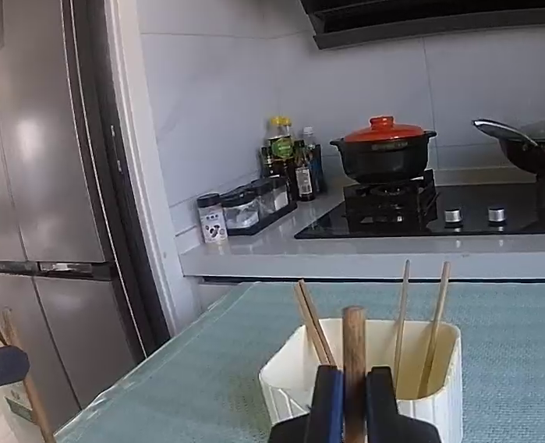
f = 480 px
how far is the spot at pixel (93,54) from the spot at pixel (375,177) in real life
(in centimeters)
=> roughly 69.0 cm
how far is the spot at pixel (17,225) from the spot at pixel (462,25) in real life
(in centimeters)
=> roughly 138.0 cm
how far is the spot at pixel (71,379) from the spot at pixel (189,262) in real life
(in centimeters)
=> roughly 72.8 cm
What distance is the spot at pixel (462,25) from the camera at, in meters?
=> roughly 1.098 m
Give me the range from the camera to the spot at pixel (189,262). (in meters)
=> roughly 1.067 m
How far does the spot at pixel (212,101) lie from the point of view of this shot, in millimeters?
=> roughly 1201 mm
